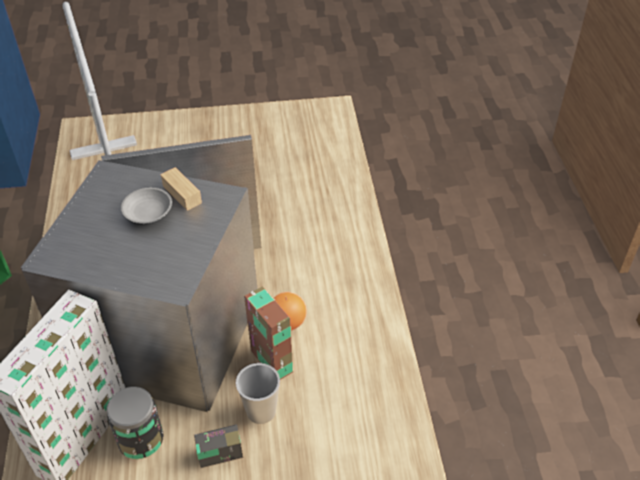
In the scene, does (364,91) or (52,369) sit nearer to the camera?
(52,369)

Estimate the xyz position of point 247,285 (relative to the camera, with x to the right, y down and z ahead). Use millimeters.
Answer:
(-140, 88, 1538)

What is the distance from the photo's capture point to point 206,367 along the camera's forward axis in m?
1.384

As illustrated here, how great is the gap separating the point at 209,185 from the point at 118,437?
461mm

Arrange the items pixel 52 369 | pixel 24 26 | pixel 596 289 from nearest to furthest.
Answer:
pixel 52 369 → pixel 596 289 → pixel 24 26

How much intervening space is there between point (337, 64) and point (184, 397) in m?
2.498

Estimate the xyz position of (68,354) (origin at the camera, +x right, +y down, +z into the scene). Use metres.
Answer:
(-0.393, 0.179, 1.240)

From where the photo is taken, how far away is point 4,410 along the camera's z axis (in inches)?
47.44

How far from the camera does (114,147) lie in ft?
6.433

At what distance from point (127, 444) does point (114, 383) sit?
11.4cm

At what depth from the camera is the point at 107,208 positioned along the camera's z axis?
138.3 cm

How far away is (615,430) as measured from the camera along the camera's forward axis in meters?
2.344

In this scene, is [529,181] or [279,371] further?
[529,181]

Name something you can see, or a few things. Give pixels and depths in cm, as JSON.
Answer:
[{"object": "box", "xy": [218, 446], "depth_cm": 134.6}]

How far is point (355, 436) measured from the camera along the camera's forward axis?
141.7 centimetres

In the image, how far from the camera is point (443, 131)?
130.53 inches

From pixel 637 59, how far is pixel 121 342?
1.905 meters

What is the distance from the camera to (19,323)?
8.648ft
